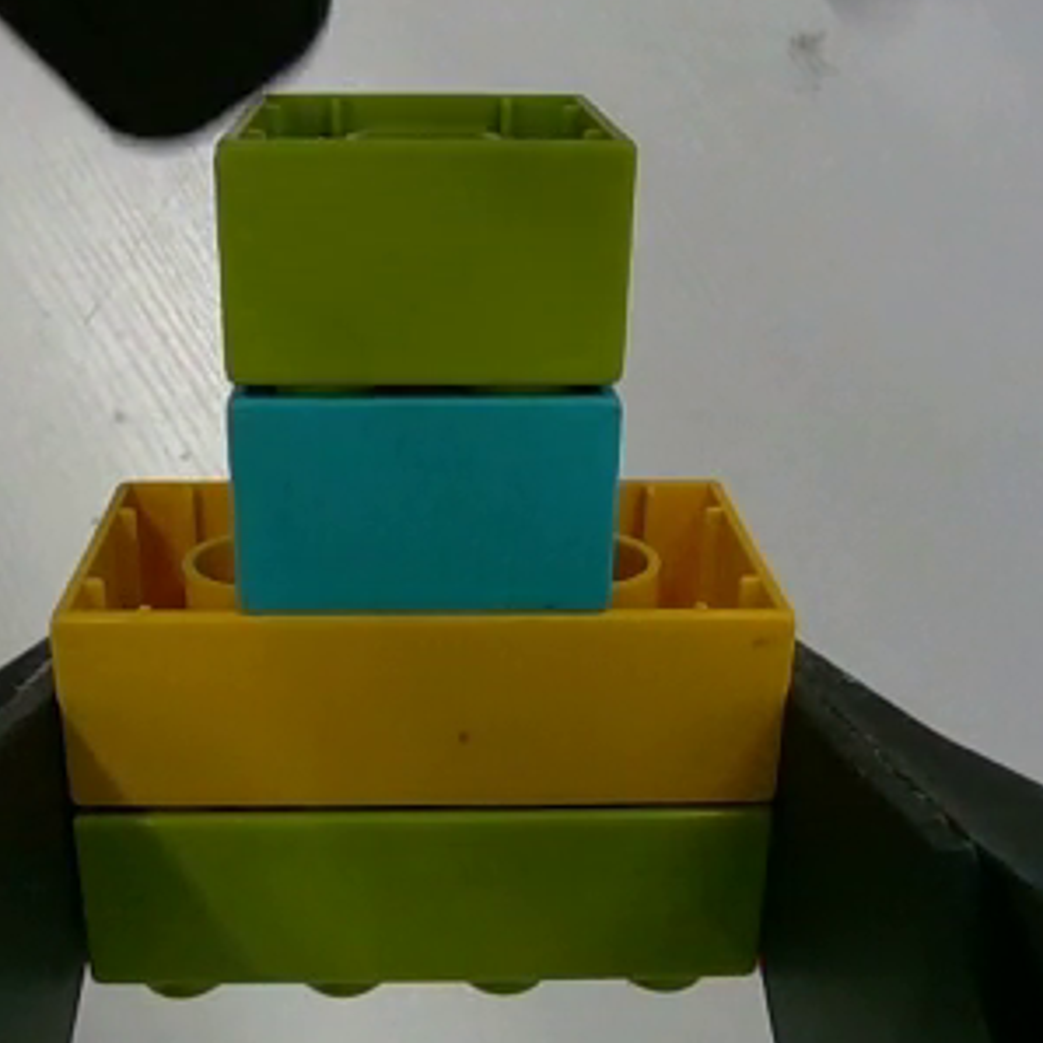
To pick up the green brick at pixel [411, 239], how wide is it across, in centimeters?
The green brick at pixel [411, 239]: about 3.1 cm.
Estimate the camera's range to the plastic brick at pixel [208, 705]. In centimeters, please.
About 11.9 cm.
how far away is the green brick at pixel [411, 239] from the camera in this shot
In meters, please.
Estimated at 0.106 m.
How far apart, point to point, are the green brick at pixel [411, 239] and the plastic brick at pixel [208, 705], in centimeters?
Roughly 4.4 cm.
